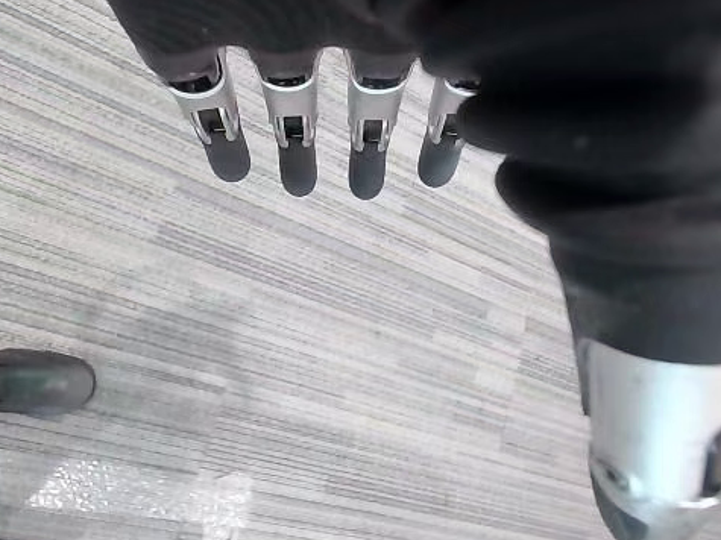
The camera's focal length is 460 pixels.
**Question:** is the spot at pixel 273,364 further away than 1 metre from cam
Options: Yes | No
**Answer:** No

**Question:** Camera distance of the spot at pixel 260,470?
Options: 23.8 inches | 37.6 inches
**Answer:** 23.8 inches

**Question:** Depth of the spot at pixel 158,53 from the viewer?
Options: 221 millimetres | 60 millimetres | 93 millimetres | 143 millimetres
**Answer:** 93 millimetres

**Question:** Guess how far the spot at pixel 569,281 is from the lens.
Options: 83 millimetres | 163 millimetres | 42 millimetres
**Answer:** 83 millimetres

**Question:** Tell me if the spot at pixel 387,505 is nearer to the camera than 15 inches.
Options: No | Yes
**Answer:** No

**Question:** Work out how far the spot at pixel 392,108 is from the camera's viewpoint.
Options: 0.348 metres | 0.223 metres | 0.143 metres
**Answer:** 0.143 metres

